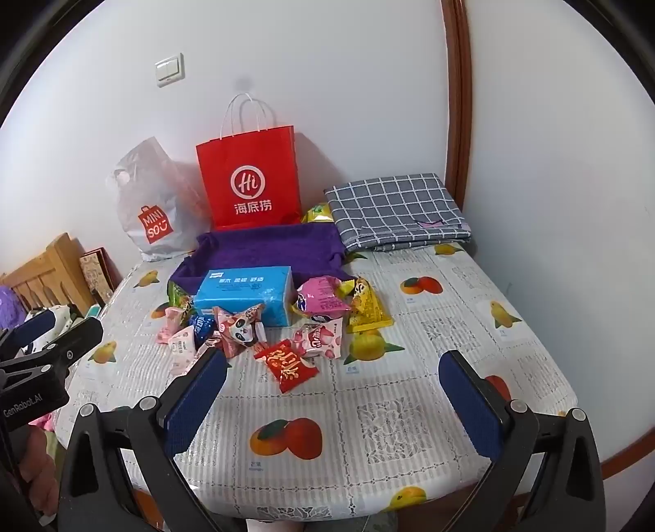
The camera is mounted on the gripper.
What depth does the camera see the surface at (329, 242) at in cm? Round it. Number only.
54
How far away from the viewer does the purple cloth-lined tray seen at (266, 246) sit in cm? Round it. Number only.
58
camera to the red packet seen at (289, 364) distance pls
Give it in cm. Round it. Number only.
30
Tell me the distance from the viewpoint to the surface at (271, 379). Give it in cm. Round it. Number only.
30
